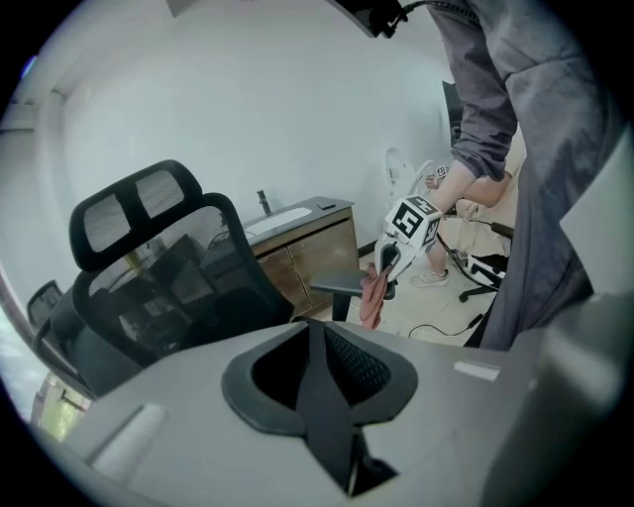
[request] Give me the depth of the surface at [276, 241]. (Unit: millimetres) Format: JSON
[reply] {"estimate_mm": 664}
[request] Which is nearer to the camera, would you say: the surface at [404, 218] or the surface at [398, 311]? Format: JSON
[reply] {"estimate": "surface at [404, 218]"}
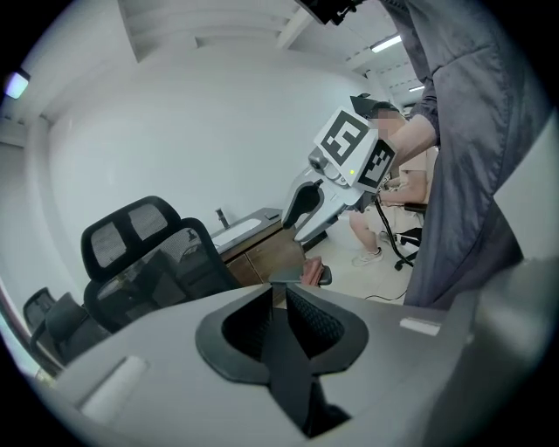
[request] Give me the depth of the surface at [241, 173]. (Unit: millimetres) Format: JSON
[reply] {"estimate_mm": 1130}
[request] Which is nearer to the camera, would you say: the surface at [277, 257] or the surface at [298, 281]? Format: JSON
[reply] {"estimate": "surface at [298, 281]"}
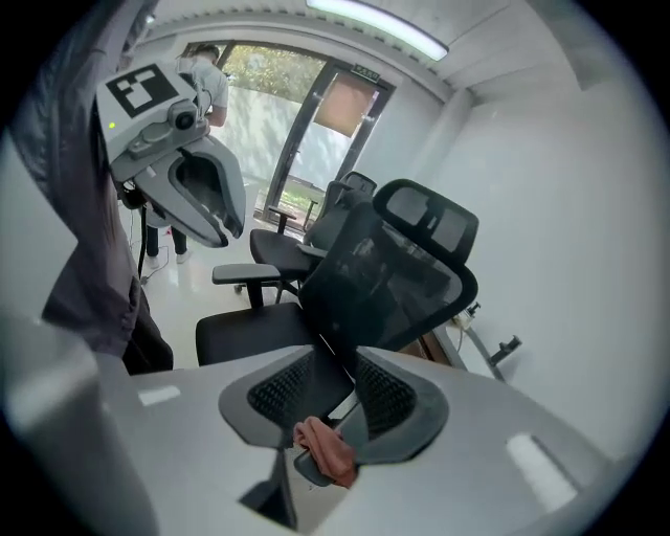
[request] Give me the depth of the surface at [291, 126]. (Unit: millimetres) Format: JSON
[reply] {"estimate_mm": 1709}
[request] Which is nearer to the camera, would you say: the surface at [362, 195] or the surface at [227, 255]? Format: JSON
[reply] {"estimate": "surface at [362, 195]"}
